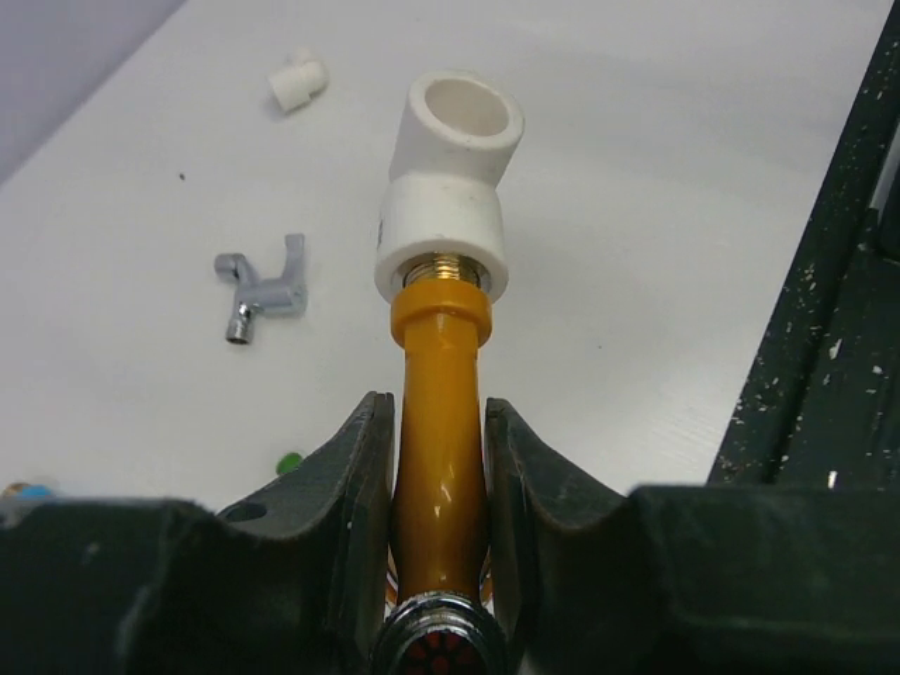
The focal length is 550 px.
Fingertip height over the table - 241 millimeters
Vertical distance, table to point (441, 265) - 262 millimeters
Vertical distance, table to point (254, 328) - 0 millimeters
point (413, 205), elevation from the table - 265 millimeters
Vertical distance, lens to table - 384 millimeters
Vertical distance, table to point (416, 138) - 271 millimeters
